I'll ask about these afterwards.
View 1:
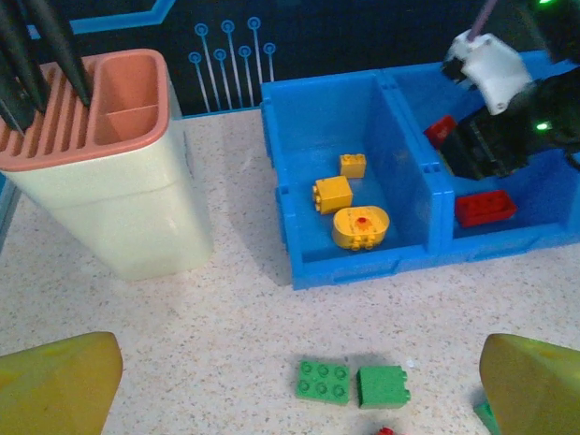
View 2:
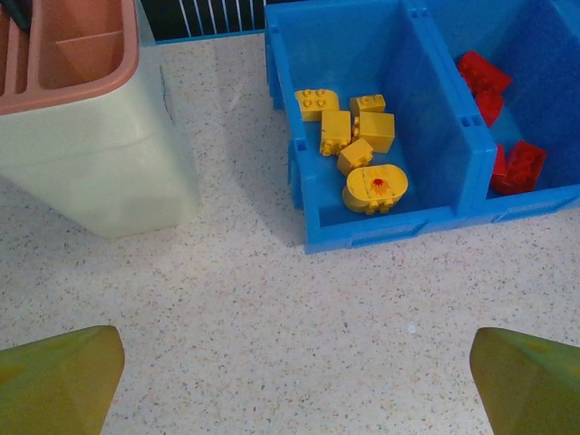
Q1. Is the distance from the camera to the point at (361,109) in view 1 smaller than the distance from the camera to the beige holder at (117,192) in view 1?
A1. No.

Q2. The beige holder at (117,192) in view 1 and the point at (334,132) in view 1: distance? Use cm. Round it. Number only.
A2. 31

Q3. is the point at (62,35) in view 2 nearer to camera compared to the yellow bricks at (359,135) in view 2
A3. Yes.

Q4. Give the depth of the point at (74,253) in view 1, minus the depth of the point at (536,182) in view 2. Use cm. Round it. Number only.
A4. 8

